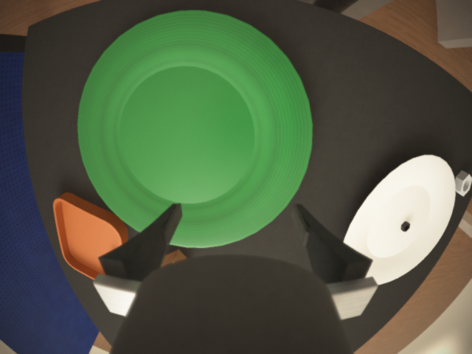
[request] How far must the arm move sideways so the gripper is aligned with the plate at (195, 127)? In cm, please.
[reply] left: 3.8 cm
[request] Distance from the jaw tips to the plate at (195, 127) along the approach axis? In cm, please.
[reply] 6.9 cm
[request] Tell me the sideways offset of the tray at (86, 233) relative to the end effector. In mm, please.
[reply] left: 217 mm
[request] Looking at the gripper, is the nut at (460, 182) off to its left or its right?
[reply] right
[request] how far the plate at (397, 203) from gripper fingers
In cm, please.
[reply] 21.5 cm
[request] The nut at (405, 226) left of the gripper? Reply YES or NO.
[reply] NO
